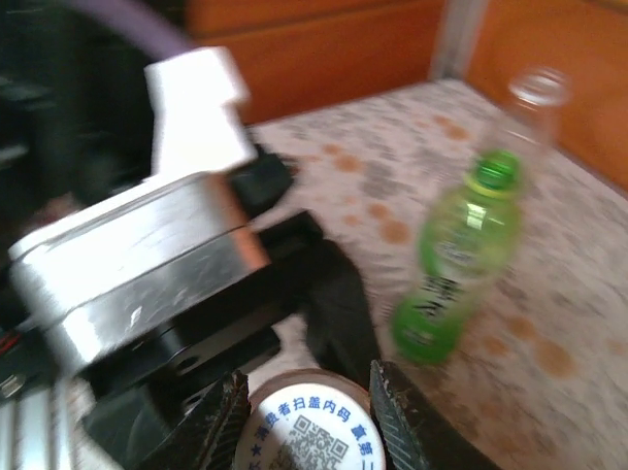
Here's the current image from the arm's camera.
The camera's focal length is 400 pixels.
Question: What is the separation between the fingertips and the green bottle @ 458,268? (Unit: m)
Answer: about 0.207m

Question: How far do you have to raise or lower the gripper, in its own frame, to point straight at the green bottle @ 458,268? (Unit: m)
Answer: down by 0.062m

